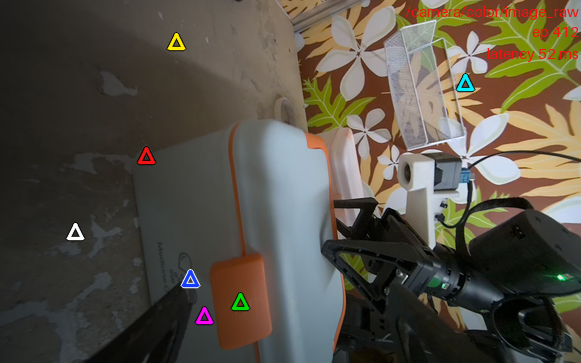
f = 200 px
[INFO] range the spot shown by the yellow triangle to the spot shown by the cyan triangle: 0.680 m
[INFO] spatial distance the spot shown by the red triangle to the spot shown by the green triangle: 0.172 m
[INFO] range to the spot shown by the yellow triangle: 0.255 m
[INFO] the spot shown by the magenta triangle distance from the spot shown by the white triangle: 0.116 m
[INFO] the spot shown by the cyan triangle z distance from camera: 0.541 m
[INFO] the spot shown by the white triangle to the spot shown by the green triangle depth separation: 0.036 m
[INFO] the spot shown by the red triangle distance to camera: 0.208 m
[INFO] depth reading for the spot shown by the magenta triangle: 0.155 m
